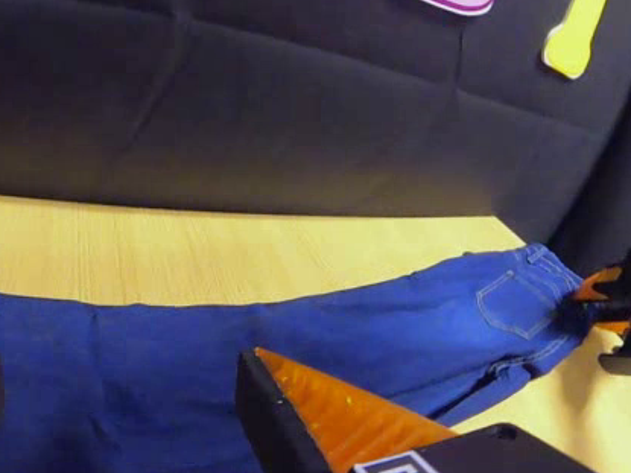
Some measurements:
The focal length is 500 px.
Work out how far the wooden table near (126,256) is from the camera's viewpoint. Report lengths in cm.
43.8 centimetres.
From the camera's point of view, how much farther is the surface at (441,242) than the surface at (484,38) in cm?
25.6 centimetres.
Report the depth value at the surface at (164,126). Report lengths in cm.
39.9 centimetres.
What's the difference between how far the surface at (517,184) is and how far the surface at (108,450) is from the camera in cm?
50.2 centimetres.
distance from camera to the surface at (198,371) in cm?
36.3 centimetres.
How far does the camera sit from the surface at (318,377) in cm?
14.7 centimetres.
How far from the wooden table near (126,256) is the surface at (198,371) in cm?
15.5 centimetres.
